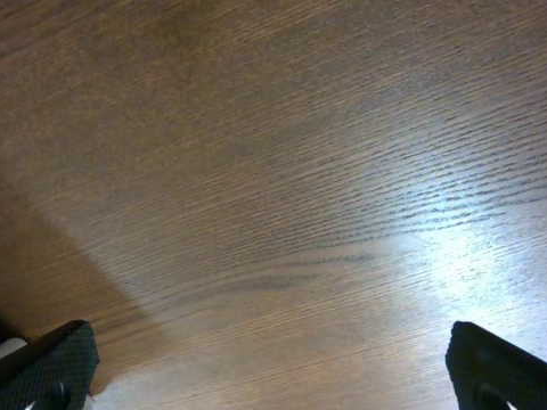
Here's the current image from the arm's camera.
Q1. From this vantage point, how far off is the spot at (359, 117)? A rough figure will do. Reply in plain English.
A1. In this image, the depth of the spot at (359, 117) is roughly 18 cm.

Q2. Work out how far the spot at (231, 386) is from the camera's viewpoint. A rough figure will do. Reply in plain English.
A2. The spot at (231, 386) sits 27 cm from the camera.

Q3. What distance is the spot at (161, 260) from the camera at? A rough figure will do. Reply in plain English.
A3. The camera sees the spot at (161, 260) at a depth of 22 cm.

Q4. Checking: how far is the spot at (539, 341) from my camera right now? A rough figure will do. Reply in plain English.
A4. The distance between the lens and the spot at (539, 341) is 26 cm.

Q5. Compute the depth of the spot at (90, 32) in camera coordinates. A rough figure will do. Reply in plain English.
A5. Looking through the camera, the spot at (90, 32) is about 16 cm away.

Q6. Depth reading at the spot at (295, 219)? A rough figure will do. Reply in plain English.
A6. The distance between the lens and the spot at (295, 219) is 21 cm.

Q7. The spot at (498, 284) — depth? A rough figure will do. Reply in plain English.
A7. Seen from the camera, the spot at (498, 284) lies at a depth of 23 cm.

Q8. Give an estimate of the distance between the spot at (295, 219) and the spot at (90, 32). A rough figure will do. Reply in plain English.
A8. The direct distance between the spot at (295, 219) and the spot at (90, 32) works out to 13 cm.

